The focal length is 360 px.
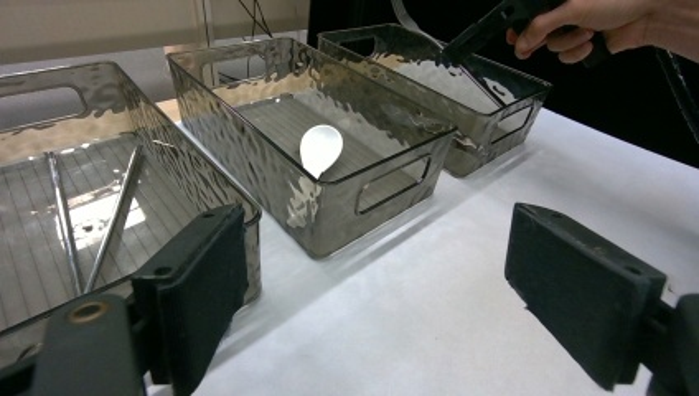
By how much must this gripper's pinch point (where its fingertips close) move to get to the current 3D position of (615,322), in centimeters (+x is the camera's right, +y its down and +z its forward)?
(3.8, 1.6, -4.8)

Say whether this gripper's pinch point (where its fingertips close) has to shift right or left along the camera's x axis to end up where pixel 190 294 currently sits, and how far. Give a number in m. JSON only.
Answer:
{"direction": "left", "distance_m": 0.040}

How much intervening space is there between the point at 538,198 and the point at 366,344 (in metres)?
0.252

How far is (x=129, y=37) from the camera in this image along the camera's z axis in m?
1.333

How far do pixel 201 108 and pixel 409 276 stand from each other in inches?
9.57

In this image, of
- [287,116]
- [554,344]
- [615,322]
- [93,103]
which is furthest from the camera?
[287,116]

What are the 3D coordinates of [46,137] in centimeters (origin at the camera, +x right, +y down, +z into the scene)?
(-28.2, -5.6, 33.2)

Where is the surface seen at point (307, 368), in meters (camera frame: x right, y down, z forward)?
(-0.024, 0.102, 0.212)

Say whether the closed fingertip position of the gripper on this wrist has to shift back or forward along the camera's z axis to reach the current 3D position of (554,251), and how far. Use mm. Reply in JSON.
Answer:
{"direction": "back", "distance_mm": 34}

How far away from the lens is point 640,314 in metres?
0.062

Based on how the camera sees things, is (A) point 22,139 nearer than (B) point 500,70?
Yes

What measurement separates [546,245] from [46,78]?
39.6 cm

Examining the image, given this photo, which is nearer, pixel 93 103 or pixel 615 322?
pixel 615 322

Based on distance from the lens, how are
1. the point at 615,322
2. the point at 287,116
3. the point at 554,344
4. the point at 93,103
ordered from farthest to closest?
the point at 287,116 > the point at 93,103 > the point at 554,344 > the point at 615,322

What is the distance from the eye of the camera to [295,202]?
0.259m

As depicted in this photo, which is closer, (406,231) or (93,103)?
(406,231)

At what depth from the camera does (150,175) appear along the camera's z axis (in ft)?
1.068

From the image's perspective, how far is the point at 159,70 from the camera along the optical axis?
146.1 cm

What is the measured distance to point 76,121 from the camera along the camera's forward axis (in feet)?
1.114

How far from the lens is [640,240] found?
0.338m

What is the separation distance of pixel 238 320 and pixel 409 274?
0.128 meters

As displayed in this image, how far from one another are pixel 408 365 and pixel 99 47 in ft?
5.158

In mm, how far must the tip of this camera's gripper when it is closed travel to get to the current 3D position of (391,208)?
195

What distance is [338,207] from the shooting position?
0.813ft

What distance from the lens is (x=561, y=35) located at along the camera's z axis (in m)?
0.336

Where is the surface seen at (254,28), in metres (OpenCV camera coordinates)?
(-0.429, -0.775, 1.633)

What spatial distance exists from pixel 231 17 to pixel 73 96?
55.70 inches
